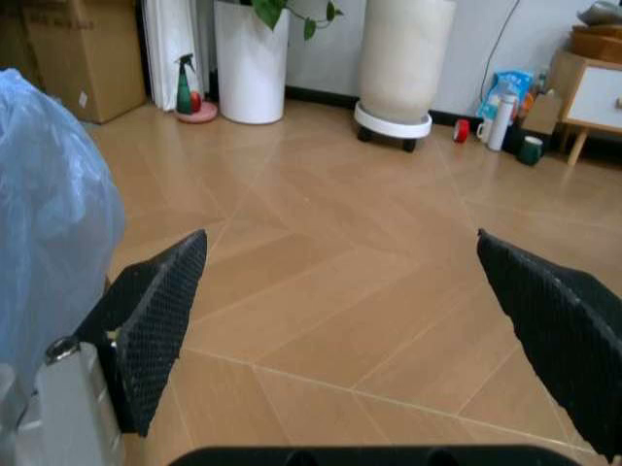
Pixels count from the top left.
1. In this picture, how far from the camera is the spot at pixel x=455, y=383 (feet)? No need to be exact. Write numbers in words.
Two feet
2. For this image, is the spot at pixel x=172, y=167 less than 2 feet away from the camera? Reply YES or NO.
NO
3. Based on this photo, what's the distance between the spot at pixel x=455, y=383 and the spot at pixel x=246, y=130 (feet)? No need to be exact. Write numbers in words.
Four feet
